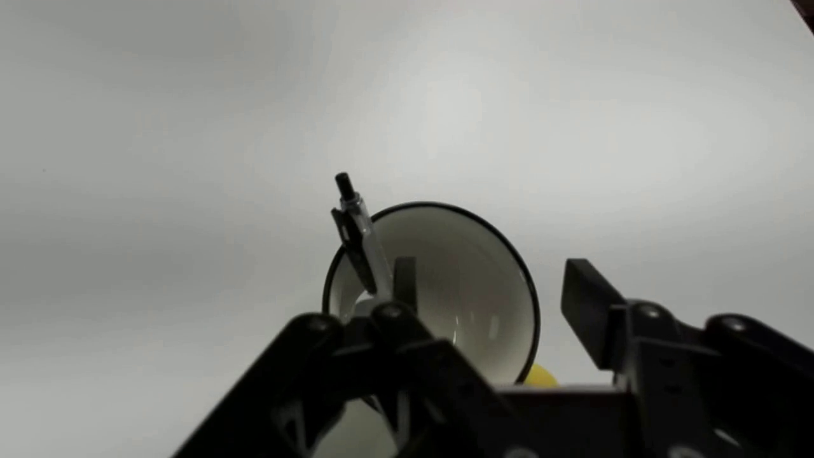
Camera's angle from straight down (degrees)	24 deg
